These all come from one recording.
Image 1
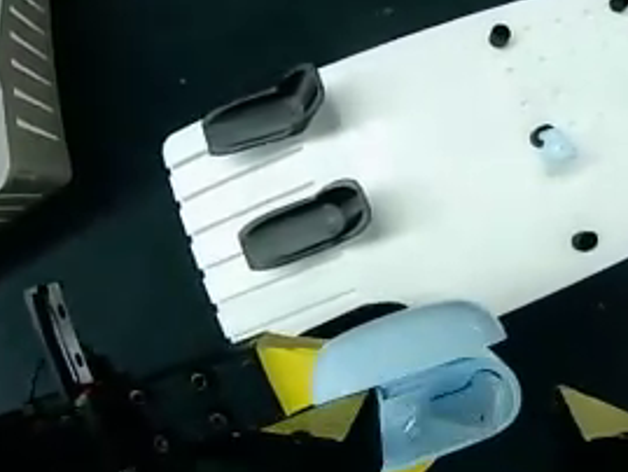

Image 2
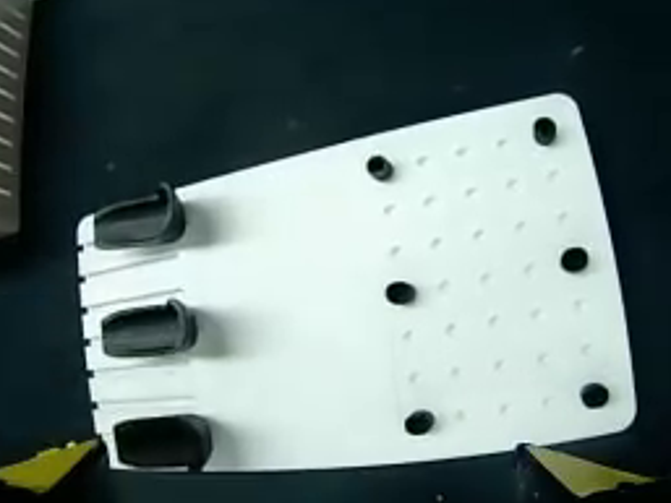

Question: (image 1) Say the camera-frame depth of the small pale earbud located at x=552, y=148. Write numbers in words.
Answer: twenty-one centimetres

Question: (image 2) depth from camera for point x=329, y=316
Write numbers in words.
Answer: twenty-seven centimetres

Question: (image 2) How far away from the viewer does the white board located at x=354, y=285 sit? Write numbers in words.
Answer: twenty-six centimetres

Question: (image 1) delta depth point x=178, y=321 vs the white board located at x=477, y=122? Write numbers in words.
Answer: four centimetres

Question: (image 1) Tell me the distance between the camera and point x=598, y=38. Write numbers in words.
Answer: twenty-three centimetres

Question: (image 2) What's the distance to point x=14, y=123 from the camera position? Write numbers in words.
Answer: thirty-seven centimetres

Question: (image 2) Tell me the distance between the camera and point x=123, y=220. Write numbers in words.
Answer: twenty-eight centimetres

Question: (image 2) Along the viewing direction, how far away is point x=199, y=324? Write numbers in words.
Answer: twenty-nine centimetres

